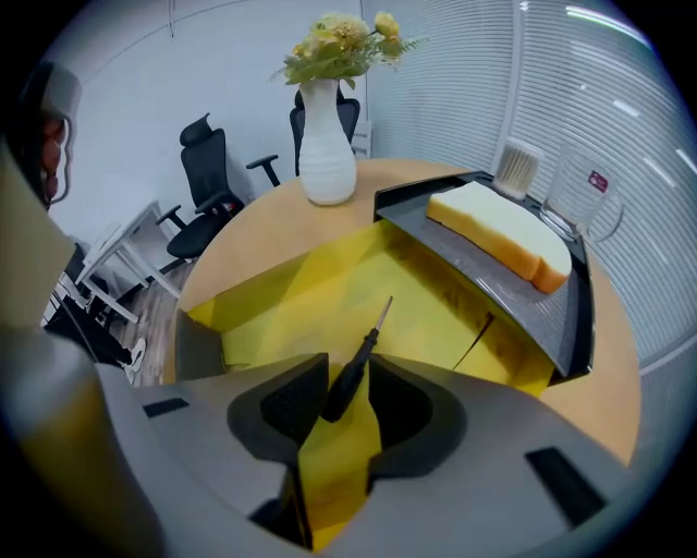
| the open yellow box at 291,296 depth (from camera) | 15.9 cm |
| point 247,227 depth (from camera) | 26.7 cm |
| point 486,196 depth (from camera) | 13.6 cm |
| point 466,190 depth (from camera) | 14.4 cm |
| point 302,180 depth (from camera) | 26.7 cm |
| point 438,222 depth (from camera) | 13.6 cm |
